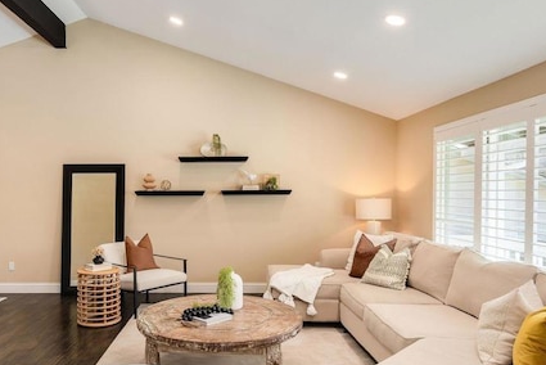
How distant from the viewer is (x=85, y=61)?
17.3ft

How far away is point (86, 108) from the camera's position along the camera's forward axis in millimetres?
5256

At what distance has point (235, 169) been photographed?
5.47 meters

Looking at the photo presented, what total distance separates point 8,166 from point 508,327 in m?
5.61

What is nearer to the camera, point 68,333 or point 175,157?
point 68,333

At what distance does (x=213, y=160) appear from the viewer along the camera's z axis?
534 cm

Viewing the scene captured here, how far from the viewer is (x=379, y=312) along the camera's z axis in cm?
314

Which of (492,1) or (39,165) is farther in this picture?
(39,165)

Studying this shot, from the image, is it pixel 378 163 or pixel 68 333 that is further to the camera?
pixel 378 163

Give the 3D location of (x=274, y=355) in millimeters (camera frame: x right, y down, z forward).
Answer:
(1, 1170, 2729)

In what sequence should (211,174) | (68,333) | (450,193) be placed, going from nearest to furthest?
(68,333) → (450,193) → (211,174)

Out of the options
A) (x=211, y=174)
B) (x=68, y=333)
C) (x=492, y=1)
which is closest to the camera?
(x=492, y=1)

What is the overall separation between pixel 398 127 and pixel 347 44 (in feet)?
7.22

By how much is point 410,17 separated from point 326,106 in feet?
8.16

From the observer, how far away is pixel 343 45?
13.0ft

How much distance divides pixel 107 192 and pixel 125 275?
4.72 ft

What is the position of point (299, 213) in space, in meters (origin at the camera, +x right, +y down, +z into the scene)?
(0.34, 0.43, 5.58)

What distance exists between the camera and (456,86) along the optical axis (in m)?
4.25

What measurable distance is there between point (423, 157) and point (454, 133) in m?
0.69

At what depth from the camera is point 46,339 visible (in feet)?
11.4

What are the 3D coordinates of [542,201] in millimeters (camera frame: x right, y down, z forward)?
(1948, 145, 3260)

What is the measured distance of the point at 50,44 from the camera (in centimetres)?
517

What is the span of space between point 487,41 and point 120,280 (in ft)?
12.8
